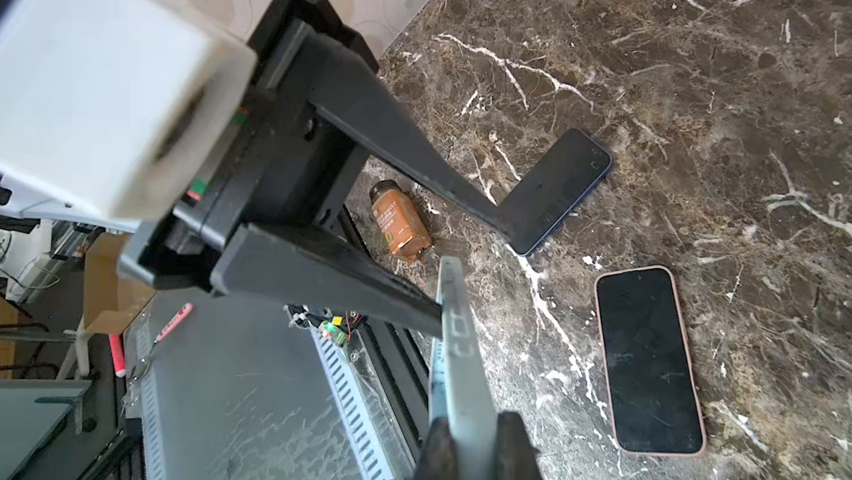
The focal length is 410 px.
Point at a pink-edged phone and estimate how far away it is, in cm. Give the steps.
Pixel: (656, 416)
Endpoints: (606, 373), (689, 356)
Size in the image = √((689 - 606)² + (373 - 356)²) = 85 px
Physical size ≈ 7.3 cm
Depth = focal length × physical size / size in the image = 410 × 7.3 / 85 = 35.2 cm
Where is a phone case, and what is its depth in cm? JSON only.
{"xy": [600, 325], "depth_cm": 39.6}
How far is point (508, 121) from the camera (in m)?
0.537
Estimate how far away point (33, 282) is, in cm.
103.8
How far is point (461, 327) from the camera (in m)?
0.126
